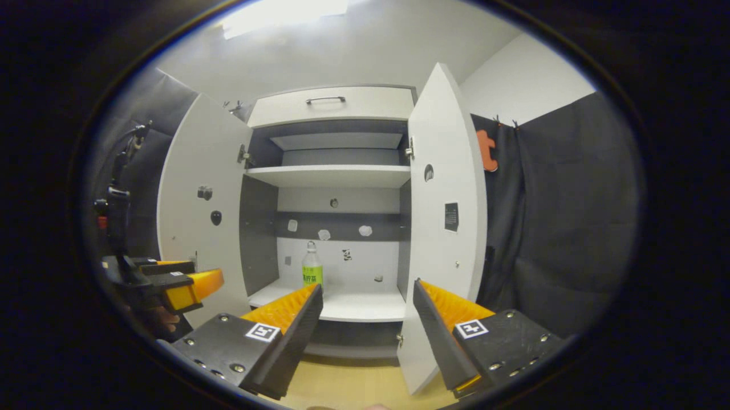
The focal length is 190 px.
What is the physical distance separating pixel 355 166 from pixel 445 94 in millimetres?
297

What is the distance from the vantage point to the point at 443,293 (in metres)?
0.12

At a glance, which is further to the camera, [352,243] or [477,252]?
[352,243]

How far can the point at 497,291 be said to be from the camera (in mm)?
789

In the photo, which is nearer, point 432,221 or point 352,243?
point 432,221

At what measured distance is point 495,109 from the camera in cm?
98.0

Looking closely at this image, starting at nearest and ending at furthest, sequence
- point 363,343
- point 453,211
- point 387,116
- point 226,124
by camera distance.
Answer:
point 453,211, point 226,124, point 387,116, point 363,343

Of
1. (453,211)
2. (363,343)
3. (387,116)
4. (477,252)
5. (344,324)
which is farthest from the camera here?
(344,324)

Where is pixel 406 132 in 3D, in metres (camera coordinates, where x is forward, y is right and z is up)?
(0.524, 0.129, 0.278)

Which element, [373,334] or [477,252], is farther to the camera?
[373,334]

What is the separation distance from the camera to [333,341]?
53.9cm

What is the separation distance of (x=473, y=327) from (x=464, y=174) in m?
0.19

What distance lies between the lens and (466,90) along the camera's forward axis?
1310 millimetres

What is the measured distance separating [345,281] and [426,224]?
523 mm

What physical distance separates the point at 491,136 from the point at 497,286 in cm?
100.9

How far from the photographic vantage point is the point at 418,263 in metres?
0.36

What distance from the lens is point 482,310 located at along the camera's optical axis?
0.08m

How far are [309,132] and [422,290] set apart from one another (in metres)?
0.58

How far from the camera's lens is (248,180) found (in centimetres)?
46.4

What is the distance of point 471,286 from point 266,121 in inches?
24.82

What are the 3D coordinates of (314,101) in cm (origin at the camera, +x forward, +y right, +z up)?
(43.6, -15.1, 36.1)

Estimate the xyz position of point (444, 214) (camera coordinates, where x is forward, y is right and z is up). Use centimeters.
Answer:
(25.6, 11.8, -0.8)

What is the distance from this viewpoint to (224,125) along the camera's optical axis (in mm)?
295
